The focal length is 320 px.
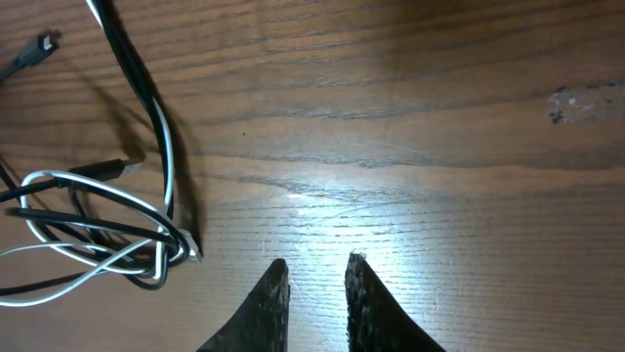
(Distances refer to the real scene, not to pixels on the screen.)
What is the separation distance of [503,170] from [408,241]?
0.198 ft

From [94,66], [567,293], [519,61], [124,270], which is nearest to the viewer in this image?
[519,61]

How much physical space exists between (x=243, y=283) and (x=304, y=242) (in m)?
0.06

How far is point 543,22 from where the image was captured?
0.13 m

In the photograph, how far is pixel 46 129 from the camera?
0.21 meters

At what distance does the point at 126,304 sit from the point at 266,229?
15.2cm

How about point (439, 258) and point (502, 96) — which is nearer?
point (502, 96)

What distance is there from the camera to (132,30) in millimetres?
174

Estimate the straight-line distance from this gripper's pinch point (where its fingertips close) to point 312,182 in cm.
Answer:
9.0

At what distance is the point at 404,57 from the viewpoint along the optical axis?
147 mm

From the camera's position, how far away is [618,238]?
151 mm

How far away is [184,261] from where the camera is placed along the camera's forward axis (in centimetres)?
21.1

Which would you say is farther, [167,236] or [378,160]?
[167,236]

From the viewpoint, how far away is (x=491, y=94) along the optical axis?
143mm

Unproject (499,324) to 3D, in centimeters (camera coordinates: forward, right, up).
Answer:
(18.2, 11.0, -8.7)

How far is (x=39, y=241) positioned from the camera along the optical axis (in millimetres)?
253

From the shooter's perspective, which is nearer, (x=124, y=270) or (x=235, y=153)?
(x=235, y=153)

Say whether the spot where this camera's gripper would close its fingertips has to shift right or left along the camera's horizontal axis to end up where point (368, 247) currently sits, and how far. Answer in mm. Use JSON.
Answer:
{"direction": "right", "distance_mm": 35}

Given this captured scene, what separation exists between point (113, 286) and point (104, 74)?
166 mm

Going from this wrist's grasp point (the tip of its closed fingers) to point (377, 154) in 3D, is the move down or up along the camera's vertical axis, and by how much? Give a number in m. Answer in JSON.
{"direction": "up", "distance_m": 0.045}

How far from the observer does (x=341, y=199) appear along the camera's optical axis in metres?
0.18

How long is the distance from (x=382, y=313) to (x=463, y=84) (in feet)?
0.40

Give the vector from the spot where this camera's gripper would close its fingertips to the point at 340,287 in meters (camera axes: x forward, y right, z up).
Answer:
(0.105, 0.020, -0.037)

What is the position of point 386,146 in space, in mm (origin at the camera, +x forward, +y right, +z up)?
(163, 39, 15)

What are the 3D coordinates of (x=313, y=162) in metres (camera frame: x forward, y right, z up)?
(0.175, 0.002, 0.006)

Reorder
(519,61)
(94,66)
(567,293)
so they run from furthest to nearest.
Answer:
(94,66) → (567,293) → (519,61)

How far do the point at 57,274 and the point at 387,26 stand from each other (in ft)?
1.02
